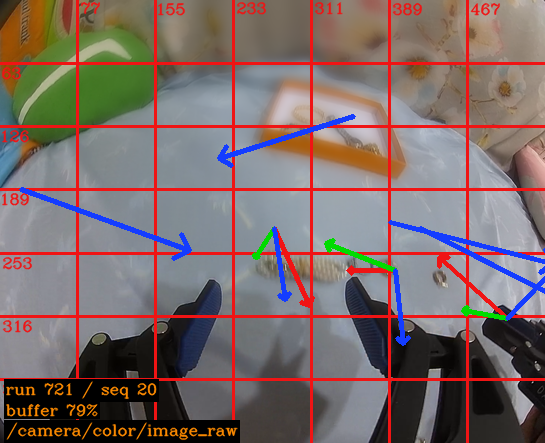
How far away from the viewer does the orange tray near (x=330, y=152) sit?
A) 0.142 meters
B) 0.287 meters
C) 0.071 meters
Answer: B
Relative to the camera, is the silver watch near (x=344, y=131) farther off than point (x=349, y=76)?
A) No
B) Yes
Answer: A
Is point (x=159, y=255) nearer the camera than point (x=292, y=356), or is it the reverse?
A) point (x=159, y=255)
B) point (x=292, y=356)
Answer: B
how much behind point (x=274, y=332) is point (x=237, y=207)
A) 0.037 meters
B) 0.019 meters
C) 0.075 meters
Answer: C
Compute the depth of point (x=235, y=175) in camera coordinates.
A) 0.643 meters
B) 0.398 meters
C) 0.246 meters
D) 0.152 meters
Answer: C
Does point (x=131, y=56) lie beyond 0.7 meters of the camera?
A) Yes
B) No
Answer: B
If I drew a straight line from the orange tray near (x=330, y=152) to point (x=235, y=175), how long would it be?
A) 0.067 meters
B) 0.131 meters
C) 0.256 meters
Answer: B
